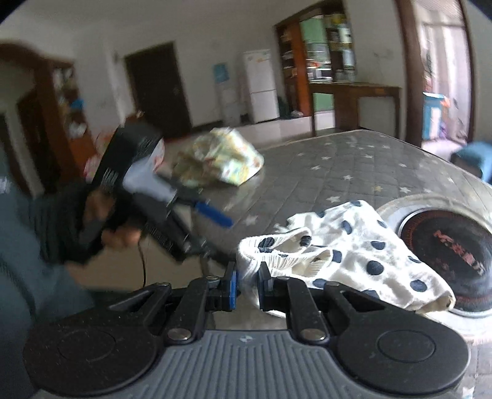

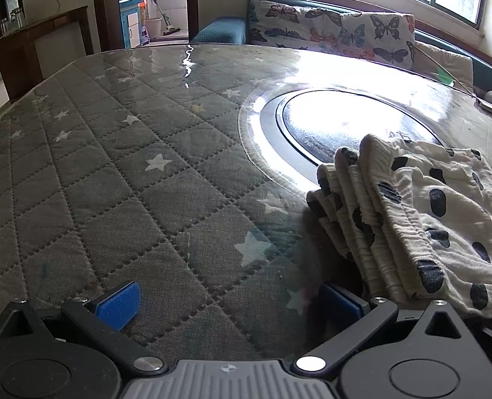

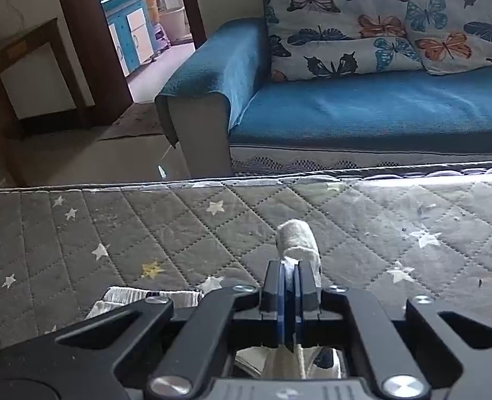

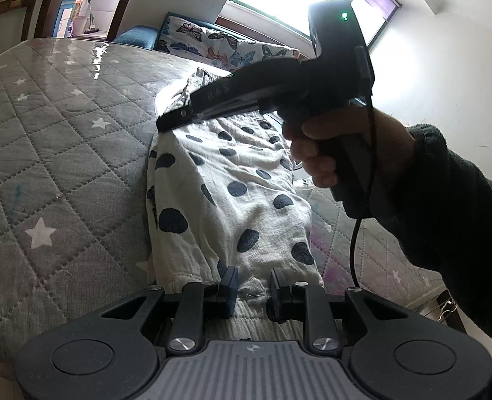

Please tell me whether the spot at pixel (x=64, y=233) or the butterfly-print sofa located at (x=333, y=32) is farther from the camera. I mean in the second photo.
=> the butterfly-print sofa located at (x=333, y=32)
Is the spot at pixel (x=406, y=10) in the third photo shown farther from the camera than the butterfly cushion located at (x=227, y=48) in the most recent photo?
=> no
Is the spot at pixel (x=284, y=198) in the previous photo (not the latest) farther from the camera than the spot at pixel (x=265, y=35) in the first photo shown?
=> no
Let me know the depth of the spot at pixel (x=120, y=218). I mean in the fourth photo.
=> roughly 0.17 metres
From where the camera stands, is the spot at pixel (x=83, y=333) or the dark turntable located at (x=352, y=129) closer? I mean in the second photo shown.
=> the spot at pixel (x=83, y=333)
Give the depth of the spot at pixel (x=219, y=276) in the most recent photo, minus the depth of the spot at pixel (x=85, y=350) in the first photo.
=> 0.10 metres
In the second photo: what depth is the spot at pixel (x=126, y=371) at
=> roughly 0.06 metres
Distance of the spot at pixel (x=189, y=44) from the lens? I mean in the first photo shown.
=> roughly 3.34 metres
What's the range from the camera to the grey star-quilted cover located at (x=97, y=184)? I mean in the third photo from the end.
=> roughly 0.21 metres
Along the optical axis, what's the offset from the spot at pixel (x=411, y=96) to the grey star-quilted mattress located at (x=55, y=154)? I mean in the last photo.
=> roughly -1.79 metres
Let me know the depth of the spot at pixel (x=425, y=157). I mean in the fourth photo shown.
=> roughly 0.16 metres
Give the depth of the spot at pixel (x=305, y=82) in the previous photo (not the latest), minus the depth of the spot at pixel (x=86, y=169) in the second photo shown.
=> 1.17 metres
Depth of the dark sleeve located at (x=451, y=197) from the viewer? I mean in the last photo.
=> roughly 0.15 metres
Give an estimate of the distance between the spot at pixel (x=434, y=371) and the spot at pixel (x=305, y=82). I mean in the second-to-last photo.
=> roughly 1.42 metres
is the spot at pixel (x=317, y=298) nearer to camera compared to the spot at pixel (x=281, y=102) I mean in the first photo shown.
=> yes
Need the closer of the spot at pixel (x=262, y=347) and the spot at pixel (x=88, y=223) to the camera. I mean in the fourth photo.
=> the spot at pixel (x=262, y=347)
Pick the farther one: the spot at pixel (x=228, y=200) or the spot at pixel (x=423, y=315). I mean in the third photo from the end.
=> the spot at pixel (x=228, y=200)
